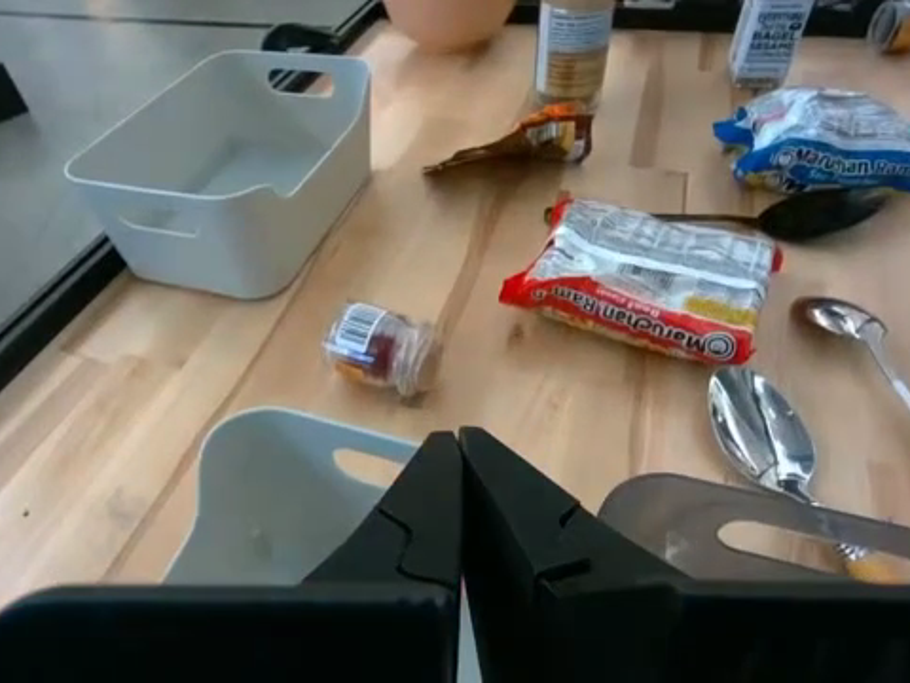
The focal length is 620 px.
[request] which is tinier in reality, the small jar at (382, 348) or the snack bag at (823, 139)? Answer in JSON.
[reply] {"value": "small jar"}
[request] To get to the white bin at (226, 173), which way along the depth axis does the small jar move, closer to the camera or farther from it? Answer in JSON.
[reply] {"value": "farther"}
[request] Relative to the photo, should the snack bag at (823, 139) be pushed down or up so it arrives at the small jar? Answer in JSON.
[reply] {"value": "down"}
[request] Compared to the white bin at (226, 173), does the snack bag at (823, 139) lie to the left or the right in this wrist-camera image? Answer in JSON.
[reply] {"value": "right"}
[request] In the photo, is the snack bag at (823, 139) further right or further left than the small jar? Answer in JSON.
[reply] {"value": "right"}
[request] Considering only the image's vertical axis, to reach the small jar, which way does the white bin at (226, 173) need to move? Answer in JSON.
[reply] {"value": "down"}
